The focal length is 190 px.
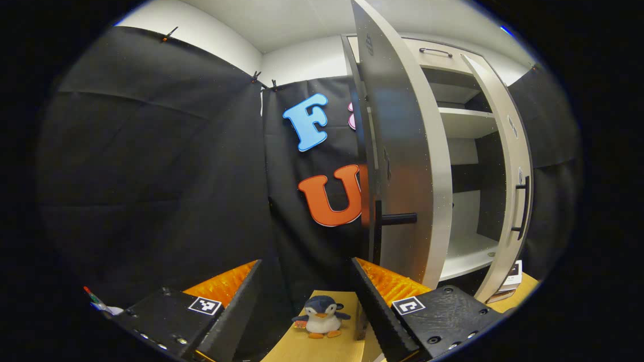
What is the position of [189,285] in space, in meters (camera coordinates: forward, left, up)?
(0.433, 0.480, -0.449)

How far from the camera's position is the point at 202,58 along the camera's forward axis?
50.4 cm

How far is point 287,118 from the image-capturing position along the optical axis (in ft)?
3.239

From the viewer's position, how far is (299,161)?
3.132 ft

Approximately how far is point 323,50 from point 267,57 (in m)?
0.618

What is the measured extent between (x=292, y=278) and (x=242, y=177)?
706 mm

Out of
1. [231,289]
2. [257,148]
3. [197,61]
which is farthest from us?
[257,148]

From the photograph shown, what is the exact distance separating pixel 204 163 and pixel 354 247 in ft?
2.739

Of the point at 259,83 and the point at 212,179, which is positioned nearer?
the point at 212,179

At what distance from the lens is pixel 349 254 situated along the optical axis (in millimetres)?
885

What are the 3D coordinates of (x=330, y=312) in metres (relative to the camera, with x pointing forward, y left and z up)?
(0.443, -0.041, -0.479)

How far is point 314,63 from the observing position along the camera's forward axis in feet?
4.385

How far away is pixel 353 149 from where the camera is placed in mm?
924

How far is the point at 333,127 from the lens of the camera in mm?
944

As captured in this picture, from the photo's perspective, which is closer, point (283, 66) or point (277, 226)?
point (277, 226)

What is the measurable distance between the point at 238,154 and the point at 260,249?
1.740ft

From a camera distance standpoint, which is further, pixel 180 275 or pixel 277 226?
pixel 277 226

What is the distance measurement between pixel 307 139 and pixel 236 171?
1.403 ft

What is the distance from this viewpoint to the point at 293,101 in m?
0.998

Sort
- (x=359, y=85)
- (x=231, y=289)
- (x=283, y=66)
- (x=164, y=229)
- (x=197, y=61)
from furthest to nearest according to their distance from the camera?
(x=283, y=66) > (x=197, y=61) > (x=164, y=229) > (x=359, y=85) > (x=231, y=289)

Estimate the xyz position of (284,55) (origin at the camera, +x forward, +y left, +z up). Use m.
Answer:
(1.423, 0.353, 1.459)

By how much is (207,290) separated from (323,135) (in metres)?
0.945

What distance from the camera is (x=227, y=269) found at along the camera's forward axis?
0.608m
